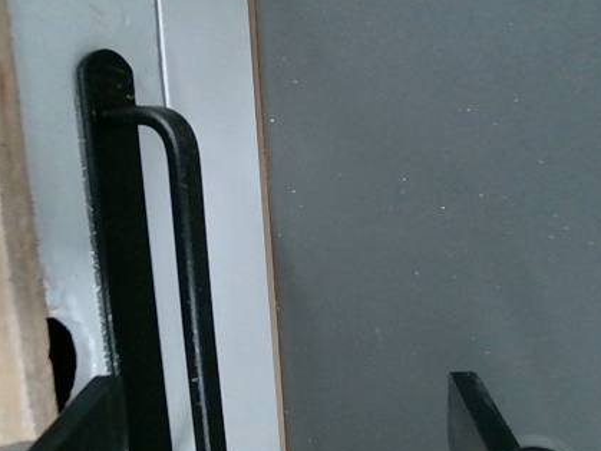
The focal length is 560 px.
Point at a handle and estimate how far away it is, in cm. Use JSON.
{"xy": [112, 118], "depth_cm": 19.8}
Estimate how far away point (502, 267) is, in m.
0.332
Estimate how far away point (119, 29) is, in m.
0.213
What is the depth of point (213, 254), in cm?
28.7
